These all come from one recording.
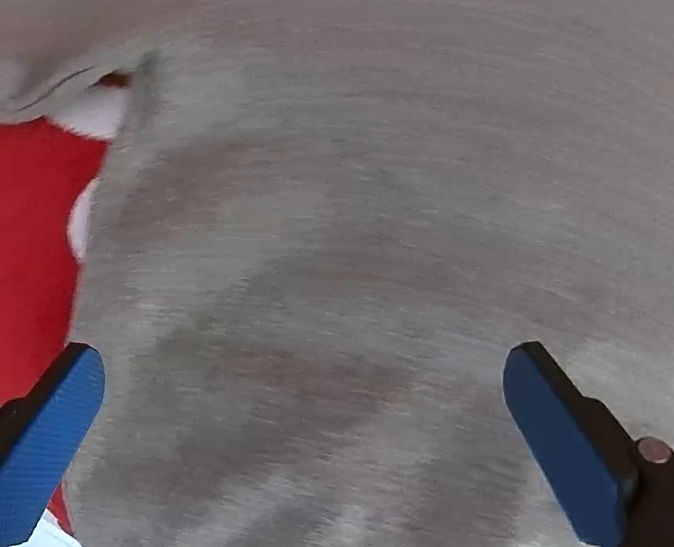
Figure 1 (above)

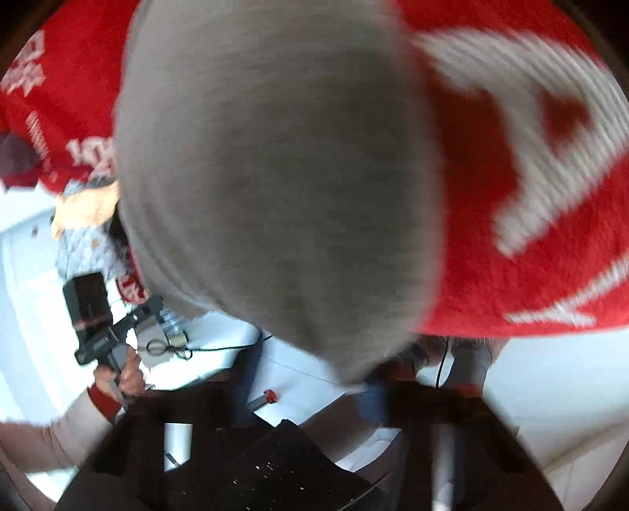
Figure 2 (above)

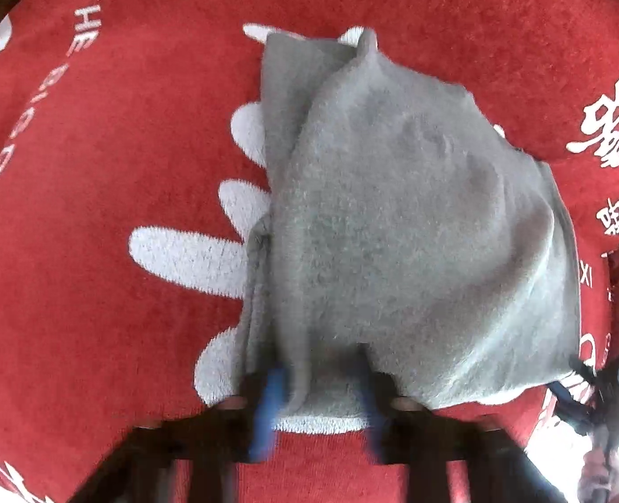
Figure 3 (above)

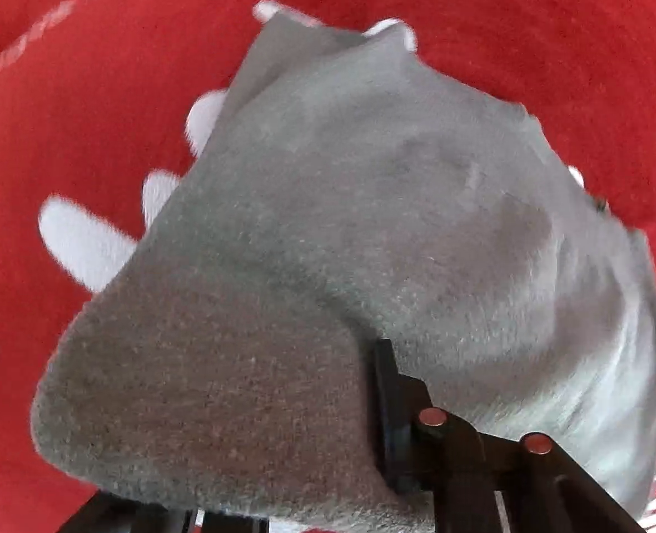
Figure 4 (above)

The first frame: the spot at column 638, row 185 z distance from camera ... 5.7 inches
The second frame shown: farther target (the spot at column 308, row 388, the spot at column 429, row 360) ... the spot at column 308, row 388
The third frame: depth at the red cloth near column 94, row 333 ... 3.8 inches
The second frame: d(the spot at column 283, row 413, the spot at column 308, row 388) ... 12.4 inches
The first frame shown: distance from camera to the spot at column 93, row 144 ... 7.8 inches
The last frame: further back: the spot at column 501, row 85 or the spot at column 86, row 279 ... the spot at column 501, row 85
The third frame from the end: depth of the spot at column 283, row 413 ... 45.8 inches
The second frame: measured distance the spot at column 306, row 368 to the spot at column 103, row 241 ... 42.7 inches
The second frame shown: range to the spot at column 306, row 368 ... 40.6 inches
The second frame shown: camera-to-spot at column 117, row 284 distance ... 39.5 inches
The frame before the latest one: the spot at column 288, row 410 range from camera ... 4.5 inches
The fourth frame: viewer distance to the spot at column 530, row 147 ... 7.8 inches
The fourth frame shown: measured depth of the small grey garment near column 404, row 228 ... 5.7 inches
